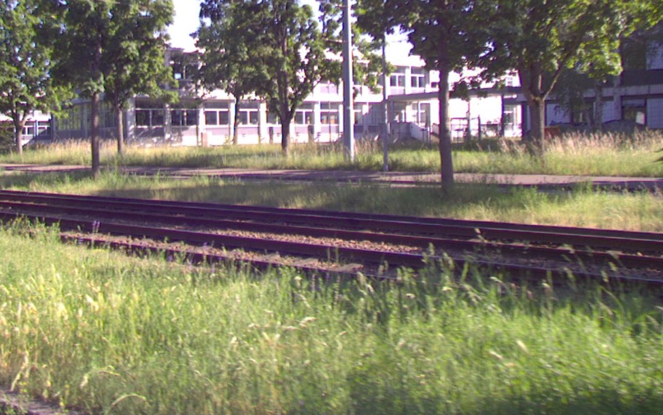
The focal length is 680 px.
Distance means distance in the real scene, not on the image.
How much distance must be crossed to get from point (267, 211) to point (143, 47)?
9734 mm

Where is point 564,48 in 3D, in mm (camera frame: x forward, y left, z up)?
(28157, -9026, 6150)

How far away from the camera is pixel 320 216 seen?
47.4ft

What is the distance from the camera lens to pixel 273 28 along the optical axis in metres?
31.5

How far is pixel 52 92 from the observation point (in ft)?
146

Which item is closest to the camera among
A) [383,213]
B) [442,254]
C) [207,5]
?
[442,254]

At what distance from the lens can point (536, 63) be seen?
1056 inches

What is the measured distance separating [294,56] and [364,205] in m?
23.9

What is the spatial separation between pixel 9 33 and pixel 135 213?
3343cm

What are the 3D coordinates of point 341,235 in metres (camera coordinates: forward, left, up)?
(11.56, -0.14, -0.43)

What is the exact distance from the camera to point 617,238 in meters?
10.9

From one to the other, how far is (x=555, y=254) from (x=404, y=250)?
1964 millimetres

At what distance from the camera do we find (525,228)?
12348 mm

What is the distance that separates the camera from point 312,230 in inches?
518

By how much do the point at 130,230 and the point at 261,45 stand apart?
21261mm

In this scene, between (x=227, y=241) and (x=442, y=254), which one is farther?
(x=227, y=241)

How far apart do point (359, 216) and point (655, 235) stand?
5.03m

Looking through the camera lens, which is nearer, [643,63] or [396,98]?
[643,63]

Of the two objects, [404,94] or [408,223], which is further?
[404,94]

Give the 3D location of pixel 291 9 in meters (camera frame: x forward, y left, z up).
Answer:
(29.80, 1.77, 8.56)

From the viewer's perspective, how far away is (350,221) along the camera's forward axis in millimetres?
13178

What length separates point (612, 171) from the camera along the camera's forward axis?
81.1 ft

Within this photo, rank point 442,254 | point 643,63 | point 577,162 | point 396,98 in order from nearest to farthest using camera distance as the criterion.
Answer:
point 442,254 → point 577,162 → point 643,63 → point 396,98
